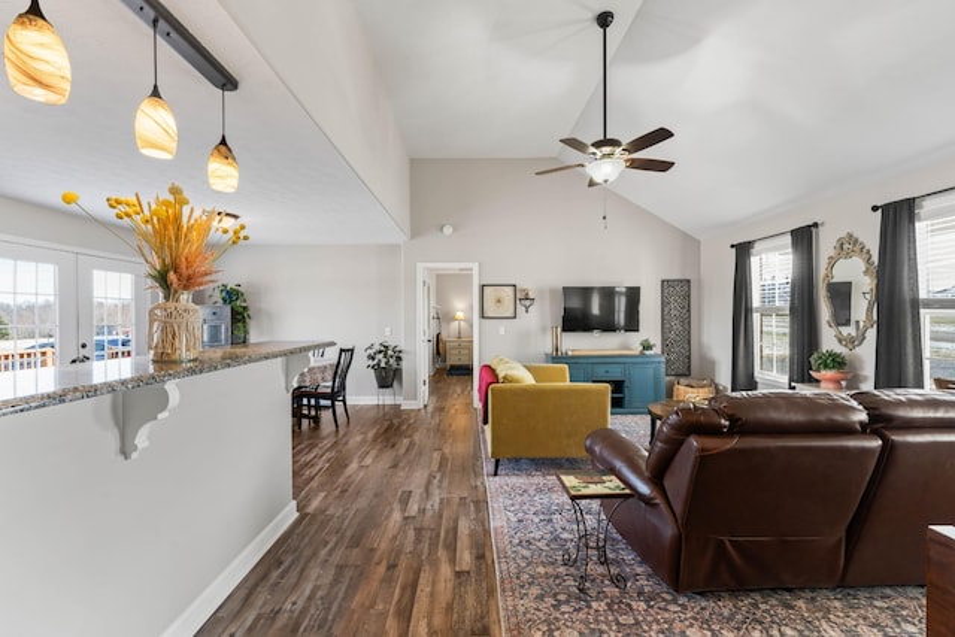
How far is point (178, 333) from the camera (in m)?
1.703
